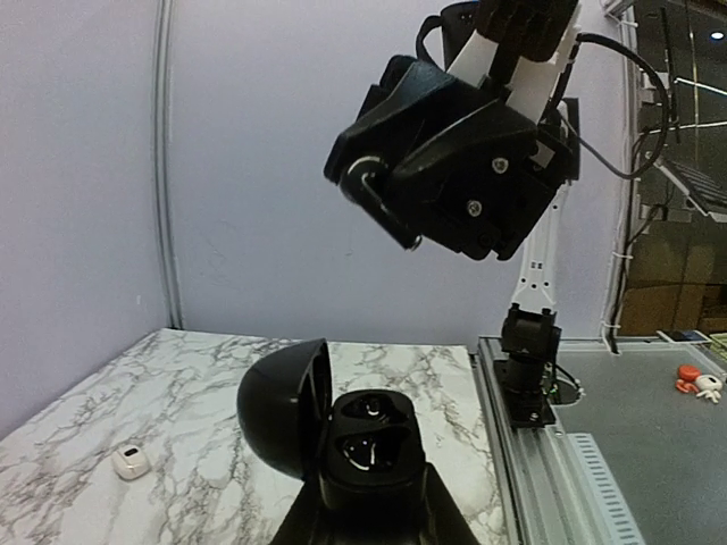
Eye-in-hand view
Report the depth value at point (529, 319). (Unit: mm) Its depth is about 510mm.
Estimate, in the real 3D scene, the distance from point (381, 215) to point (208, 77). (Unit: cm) Looks like 83.9cm.
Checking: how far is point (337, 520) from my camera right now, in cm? Roughly 6.3cm from the viewpoint.
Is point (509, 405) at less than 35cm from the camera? No.
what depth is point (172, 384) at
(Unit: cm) Depth: 58.7cm.
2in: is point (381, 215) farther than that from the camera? Yes.
